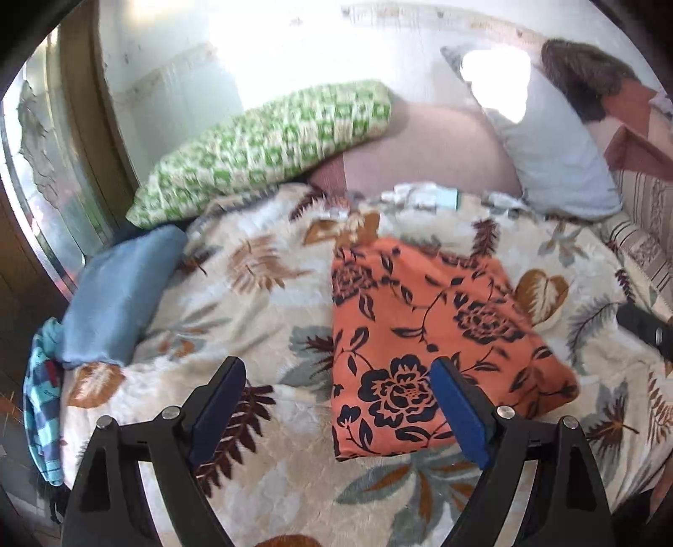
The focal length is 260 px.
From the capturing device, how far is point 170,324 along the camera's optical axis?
13.88 inches

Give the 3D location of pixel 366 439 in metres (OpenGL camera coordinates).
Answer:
(0.025, -0.118, -0.179)

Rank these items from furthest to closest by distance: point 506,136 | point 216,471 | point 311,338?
point 506,136 > point 311,338 > point 216,471

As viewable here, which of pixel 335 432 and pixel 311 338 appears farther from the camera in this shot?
pixel 311 338

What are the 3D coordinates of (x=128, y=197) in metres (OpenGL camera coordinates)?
(-0.923, 0.410, -0.825)

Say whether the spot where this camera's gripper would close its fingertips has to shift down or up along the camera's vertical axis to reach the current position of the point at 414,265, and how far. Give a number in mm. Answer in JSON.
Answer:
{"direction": "up", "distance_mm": 67}

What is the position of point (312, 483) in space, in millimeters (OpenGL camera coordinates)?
(-21, -178, -188)

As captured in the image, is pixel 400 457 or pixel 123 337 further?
pixel 123 337

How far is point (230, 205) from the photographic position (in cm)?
55.4

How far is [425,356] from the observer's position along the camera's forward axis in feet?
0.751

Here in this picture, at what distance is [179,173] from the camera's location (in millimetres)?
461

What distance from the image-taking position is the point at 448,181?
537 millimetres

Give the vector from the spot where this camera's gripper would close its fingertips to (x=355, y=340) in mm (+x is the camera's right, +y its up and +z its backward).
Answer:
(19, -12, -106)

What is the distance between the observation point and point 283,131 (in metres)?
0.462

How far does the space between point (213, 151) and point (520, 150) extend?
69.8cm

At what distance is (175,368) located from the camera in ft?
0.887

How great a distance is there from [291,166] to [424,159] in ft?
1.004

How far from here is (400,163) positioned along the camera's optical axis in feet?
1.763

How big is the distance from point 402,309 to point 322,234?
0.256 meters

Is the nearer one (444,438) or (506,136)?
(444,438)

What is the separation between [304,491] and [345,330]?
0.165 metres

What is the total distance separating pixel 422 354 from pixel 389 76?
2.766 feet

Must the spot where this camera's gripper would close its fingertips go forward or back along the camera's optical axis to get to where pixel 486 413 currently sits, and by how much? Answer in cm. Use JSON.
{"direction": "back", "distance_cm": 6.1}

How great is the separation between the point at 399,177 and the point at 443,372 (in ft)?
1.804

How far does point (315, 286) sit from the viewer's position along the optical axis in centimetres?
38.7

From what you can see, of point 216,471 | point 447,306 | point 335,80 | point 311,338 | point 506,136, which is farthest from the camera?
point 335,80

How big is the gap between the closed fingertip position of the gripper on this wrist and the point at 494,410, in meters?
0.082
